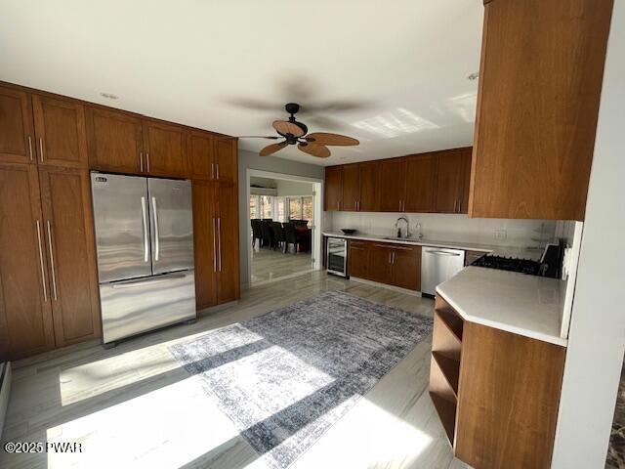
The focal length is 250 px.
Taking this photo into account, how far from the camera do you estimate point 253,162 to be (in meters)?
4.40

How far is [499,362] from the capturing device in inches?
48.0

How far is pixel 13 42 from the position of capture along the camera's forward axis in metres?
1.52

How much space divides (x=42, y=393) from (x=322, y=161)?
4781 millimetres

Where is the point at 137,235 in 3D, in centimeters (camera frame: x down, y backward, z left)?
(2, -267, 186)

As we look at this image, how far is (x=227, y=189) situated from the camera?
346cm

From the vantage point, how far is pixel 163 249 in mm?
2857

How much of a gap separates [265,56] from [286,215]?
321 inches

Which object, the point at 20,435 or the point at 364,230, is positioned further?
the point at 364,230

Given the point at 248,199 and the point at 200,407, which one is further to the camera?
the point at 248,199

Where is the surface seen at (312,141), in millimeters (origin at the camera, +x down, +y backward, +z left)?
(-890, -2408, -5)

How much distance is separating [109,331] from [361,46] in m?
3.31

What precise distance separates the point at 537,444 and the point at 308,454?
1135 mm

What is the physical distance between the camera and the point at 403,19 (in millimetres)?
1310

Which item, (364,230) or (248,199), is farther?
(364,230)

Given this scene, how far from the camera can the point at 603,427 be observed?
981 mm

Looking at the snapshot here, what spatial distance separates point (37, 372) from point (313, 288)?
3.38 metres

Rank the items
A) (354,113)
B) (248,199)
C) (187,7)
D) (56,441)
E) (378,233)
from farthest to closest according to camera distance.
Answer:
(378,233), (248,199), (354,113), (56,441), (187,7)

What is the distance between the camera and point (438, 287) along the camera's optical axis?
5.72 feet

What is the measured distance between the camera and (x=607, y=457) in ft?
3.46

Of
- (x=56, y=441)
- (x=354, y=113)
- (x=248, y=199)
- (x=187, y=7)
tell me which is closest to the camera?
(x=187, y=7)

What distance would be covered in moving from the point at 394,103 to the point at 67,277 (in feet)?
11.4

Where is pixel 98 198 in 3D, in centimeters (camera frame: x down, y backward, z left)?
(-35, -245, 208)
